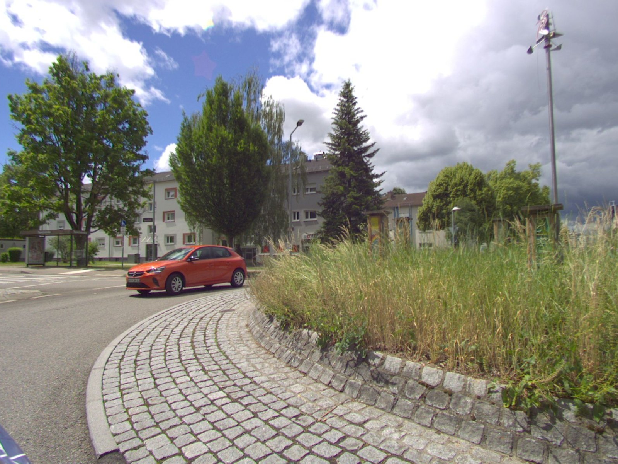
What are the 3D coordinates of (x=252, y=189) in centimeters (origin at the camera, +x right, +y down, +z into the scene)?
(-296, -214, 1973)

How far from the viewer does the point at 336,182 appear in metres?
33.4

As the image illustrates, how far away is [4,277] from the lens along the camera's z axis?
20266mm

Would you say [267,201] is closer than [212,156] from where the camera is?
No

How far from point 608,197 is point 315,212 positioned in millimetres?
34308

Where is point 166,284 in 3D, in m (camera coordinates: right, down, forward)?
(-4.09, 1.45, 10.89)

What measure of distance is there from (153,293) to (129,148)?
21952 mm

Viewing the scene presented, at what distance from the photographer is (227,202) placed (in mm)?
19774

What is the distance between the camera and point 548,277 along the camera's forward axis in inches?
134

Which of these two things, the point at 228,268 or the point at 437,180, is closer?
the point at 228,268

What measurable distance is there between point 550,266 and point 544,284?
0.22 metres

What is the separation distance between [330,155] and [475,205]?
81.0 ft

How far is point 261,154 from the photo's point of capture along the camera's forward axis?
2079cm

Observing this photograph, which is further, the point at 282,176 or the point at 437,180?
the point at 437,180

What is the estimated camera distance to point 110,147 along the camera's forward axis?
2923 centimetres

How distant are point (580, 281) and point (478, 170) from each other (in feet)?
177

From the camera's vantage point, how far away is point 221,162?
1894 centimetres

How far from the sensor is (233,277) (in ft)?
41.6

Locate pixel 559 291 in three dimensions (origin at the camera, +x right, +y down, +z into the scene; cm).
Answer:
(214, 49, 341)

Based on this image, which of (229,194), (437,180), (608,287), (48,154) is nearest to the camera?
(608,287)

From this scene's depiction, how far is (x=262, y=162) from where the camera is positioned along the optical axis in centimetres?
2124

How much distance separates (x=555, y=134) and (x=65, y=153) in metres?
32.0

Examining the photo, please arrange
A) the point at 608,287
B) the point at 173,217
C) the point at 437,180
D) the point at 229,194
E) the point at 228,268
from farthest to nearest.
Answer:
the point at 437,180, the point at 173,217, the point at 229,194, the point at 228,268, the point at 608,287
